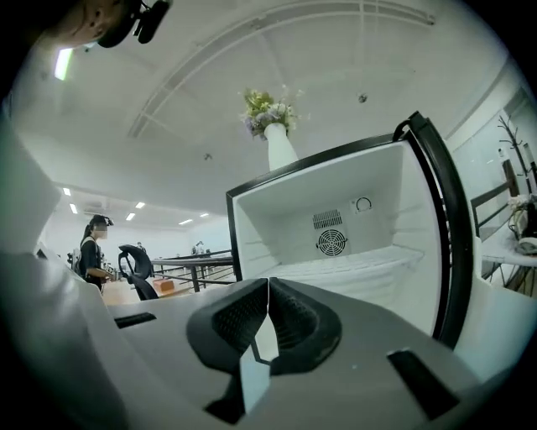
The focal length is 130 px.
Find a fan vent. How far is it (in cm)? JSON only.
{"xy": [331, 243], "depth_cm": 36.1}
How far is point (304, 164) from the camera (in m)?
0.22
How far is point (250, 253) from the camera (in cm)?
29.2
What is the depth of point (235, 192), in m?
0.29
